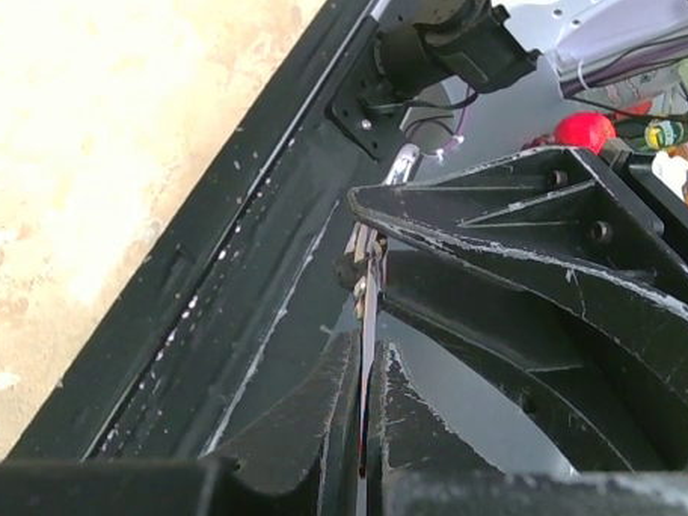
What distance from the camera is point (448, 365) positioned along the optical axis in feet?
1.716

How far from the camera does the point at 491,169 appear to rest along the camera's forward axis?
0.199m

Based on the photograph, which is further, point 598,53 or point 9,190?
point 598,53

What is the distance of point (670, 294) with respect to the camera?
0.155 m

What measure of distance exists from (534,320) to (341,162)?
0.334m

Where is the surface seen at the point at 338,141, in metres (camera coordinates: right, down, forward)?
(-0.004, -0.102, 0.512)

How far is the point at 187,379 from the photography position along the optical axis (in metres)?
0.398

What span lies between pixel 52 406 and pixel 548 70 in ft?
2.296

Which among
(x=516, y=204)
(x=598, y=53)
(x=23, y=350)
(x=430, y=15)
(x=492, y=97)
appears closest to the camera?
(x=516, y=204)

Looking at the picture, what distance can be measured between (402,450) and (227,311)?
35.8cm

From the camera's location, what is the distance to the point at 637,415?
176 mm

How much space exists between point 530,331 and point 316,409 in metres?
0.114

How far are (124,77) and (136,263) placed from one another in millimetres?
123

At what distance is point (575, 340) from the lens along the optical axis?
195 millimetres

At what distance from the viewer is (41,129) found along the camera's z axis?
14.23 inches

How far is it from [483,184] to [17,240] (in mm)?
274

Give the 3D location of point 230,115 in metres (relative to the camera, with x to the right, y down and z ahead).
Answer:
(-0.085, -0.107, 0.448)

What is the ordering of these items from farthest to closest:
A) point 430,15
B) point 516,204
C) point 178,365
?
point 430,15 > point 178,365 > point 516,204

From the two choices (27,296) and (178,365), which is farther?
(178,365)

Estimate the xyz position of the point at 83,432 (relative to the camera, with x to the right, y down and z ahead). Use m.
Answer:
(-0.151, 0.101, 0.358)

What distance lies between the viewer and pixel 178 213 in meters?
0.412

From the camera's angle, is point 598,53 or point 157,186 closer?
point 157,186

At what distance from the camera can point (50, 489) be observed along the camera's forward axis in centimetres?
3.6
